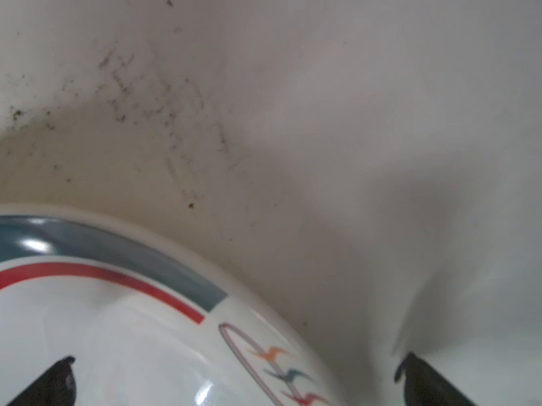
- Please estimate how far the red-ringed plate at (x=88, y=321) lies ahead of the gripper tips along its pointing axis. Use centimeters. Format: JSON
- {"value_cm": 2.0}
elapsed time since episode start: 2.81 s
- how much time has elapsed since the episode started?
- 2.81 s have elapsed since the episode started.
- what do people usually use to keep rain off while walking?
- An umbrella or raincoat
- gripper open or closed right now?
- Open, fingers apart
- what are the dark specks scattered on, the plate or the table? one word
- Table
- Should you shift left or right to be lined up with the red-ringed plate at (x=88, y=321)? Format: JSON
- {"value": "left"}
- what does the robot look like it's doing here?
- Probably reaching for a plate
